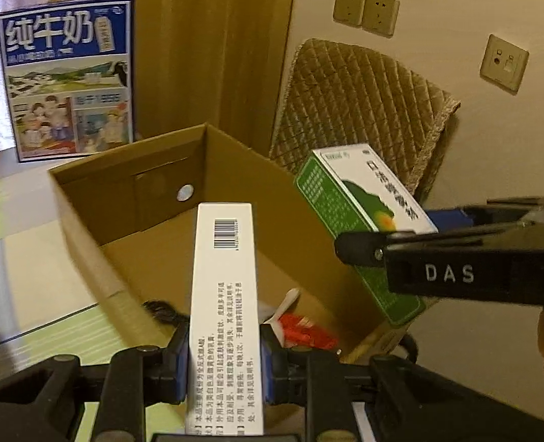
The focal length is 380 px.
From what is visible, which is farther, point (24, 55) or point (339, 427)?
point (24, 55)

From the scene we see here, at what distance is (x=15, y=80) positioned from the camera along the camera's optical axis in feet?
1.593

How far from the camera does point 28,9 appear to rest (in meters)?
0.426

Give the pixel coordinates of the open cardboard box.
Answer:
(91, 232)

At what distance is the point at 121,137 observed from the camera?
61.7cm

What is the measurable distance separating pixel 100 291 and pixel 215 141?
23.9 cm

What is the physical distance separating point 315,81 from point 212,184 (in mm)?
479

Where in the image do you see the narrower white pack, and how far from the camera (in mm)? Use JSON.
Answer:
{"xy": [224, 303], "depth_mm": 143}

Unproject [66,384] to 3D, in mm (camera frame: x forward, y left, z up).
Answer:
(75, 48, -39)

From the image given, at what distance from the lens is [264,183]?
43.7cm

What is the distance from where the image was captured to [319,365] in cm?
9.4

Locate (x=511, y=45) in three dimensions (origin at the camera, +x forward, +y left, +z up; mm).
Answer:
(552, -453, 328)

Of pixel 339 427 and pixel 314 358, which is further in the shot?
pixel 314 358

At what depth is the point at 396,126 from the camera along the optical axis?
0.735 meters

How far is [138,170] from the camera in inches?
16.99

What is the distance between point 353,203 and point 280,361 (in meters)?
0.135

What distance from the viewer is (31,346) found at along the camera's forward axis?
32.1 cm

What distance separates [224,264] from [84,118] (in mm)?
545

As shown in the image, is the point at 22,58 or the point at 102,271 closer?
the point at 102,271
